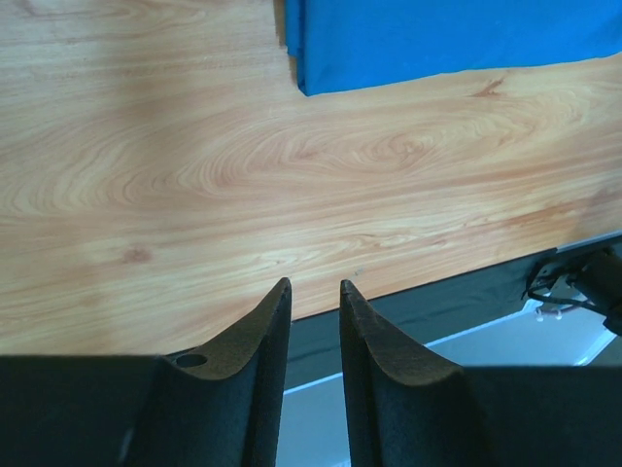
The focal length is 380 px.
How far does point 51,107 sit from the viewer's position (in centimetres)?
17.5

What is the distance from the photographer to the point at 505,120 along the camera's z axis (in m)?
0.284

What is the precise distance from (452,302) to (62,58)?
41.2cm

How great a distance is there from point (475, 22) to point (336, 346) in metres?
0.315

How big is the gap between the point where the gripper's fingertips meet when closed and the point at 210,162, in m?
0.114

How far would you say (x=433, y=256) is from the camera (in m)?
0.369

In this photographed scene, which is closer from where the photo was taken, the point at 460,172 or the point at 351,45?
the point at 351,45

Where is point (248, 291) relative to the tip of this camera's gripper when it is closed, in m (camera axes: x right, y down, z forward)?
(-0.055, 0.024, 0.156)

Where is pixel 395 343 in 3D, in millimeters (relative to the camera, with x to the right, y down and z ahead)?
(18, 25, 87)

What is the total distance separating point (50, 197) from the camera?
0.201 m

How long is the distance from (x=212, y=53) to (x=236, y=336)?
151 mm

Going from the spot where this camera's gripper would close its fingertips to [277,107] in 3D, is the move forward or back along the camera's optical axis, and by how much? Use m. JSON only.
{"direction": "forward", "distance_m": 0.065}

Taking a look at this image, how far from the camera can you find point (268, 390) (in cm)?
7.7

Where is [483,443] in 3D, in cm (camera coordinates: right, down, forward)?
(1.4, 1.7, 3.1)

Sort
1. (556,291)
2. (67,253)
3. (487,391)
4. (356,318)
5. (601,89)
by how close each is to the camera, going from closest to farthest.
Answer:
(487,391) < (356,318) < (67,253) < (601,89) < (556,291)

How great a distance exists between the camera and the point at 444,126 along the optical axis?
26.8cm

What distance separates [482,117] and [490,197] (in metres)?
0.092

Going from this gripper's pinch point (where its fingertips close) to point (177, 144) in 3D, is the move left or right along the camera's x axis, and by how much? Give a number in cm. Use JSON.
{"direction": "left", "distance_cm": 7.6}

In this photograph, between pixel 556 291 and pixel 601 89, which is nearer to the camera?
pixel 601 89

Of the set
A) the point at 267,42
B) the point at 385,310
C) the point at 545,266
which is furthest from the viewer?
the point at 545,266

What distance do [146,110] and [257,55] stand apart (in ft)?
0.205

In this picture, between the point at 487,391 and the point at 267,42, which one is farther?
the point at 267,42

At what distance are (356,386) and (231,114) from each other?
168mm

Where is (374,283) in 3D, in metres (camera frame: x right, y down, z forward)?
(0.054, 0.045, 0.363)

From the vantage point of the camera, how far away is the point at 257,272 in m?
0.296

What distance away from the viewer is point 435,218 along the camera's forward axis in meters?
0.332

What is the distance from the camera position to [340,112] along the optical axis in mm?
230
